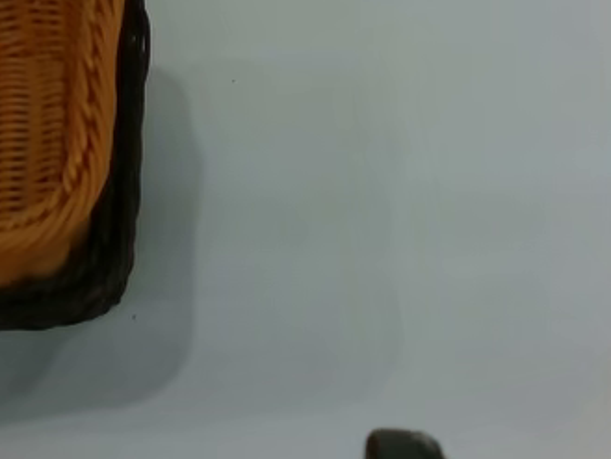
Along the camera's viewing axis, the spot at (558, 318) is 19.7 inches out.
Along the camera's viewing axis, the spot at (275, 103) is 22.2 inches out.
Along the camera's viewing axis, the spot at (597, 357) is 19.3 inches out.
Along the camera's viewing axis, the spot at (99, 450) is 19.0 inches out.
Along the camera's viewing axis, the spot at (355, 190) is 21.1 inches out.
Along the camera's viewing axis, the spot at (316, 56) is 22.7 inches out.
From the viewpoint of this photo, the spot at (34, 43) is 21.8 inches away.
In the real scene, the spot at (558, 318) and the spot at (355, 190) are separated by 4.2 inches, point to point.
